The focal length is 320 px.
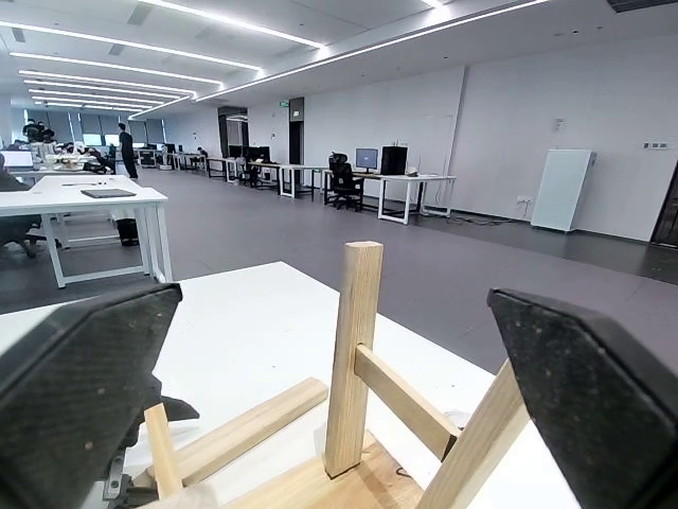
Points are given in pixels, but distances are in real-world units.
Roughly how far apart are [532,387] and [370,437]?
1.017ft

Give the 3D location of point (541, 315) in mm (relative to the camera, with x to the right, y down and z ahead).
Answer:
(46, 10, 72)

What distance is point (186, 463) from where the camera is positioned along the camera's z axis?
0.310m

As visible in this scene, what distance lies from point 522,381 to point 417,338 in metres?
0.506

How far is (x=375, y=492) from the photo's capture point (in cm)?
28.7

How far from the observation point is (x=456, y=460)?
0.632 feet

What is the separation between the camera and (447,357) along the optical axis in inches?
20.54

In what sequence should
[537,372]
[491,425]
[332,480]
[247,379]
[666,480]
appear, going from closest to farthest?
1. [666,480]
2. [537,372]
3. [491,425]
4. [332,480]
5. [247,379]

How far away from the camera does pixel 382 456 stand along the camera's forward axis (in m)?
0.323

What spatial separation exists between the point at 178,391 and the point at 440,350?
1.307 feet

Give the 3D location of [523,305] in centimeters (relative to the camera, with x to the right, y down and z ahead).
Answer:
(4.6, 0.8, 8.0)

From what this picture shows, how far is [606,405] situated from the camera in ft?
0.177

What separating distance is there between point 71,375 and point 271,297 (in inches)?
25.55

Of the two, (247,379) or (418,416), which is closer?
(418,416)

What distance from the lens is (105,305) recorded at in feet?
0.217

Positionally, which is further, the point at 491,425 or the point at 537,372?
the point at 491,425

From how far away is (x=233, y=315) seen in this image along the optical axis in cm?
61.3

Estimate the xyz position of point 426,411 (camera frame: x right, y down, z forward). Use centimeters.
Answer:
(6.1, 9.6, 22.1)

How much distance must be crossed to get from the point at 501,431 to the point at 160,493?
0.249 metres

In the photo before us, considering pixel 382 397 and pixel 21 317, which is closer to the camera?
pixel 382 397

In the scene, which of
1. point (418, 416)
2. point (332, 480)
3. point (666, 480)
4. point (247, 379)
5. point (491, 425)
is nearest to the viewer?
point (666, 480)

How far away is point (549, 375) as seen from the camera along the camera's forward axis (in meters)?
0.069

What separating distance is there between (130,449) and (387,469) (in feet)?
0.855
